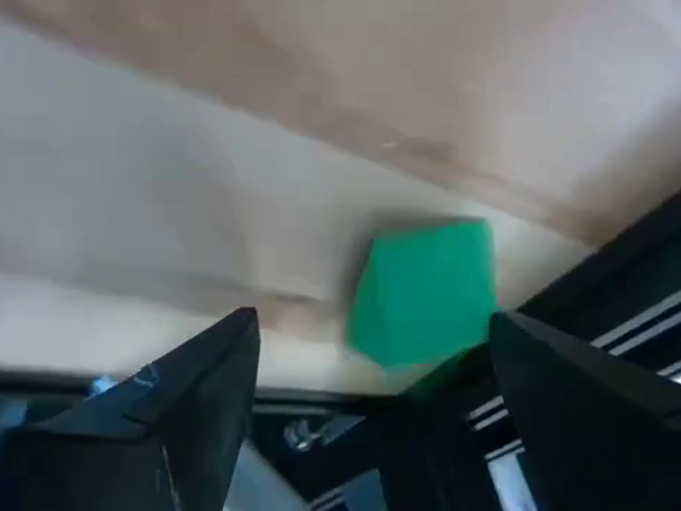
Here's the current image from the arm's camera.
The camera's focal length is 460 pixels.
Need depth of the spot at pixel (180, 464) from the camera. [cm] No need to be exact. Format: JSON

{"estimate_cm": 6}

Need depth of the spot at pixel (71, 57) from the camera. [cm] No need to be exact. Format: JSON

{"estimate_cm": 7}

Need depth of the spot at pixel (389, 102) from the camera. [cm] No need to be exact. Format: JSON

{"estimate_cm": 8}

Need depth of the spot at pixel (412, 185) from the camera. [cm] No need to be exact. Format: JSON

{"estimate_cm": 10}

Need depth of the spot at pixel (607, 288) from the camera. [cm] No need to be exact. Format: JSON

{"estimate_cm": 13}

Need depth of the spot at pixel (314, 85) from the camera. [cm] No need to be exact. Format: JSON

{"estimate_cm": 8}

